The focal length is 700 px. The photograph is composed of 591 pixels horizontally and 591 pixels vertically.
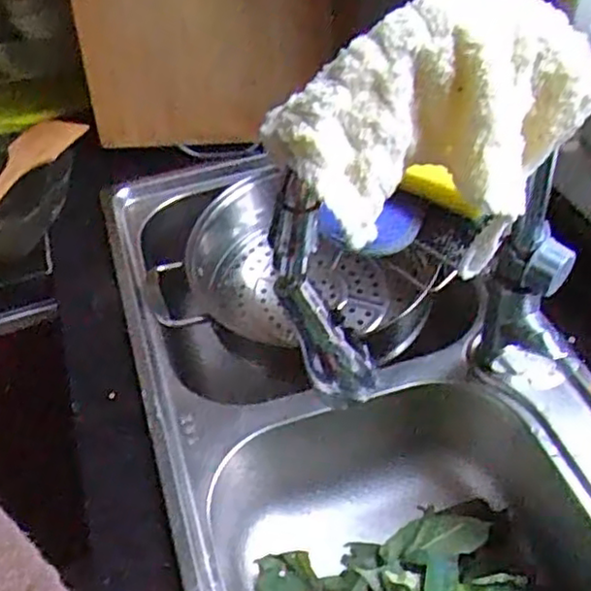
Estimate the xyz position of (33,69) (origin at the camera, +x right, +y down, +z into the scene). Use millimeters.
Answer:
(-347, -299, 912)

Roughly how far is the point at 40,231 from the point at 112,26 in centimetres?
29.2

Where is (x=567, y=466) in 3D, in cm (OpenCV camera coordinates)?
(22.5, 14.2, 58.3)

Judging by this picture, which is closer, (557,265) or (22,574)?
(22,574)

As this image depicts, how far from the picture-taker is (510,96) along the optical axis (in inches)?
15.71

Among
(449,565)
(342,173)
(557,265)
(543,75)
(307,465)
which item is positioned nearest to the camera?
(342,173)

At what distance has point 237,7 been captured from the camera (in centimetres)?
72.5

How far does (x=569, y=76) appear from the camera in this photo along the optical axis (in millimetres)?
413

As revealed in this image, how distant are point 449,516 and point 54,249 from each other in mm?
515

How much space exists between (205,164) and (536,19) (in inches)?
21.14

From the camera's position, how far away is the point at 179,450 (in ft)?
1.998

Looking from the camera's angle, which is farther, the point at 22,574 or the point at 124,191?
the point at 124,191

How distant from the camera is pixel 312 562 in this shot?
2.216ft

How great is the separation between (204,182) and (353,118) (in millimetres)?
522

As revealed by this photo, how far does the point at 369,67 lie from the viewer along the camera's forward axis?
349mm

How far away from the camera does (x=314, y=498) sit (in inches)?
26.89

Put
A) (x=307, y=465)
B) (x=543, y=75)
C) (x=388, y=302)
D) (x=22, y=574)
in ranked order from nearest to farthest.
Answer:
(x=22, y=574)
(x=543, y=75)
(x=307, y=465)
(x=388, y=302)

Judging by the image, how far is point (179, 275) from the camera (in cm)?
76.8

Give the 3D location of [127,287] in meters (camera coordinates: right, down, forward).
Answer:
(-0.181, -0.008, 0.746)

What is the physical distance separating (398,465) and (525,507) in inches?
4.85

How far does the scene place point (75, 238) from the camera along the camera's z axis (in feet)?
2.612

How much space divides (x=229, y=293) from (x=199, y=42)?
30.2 centimetres
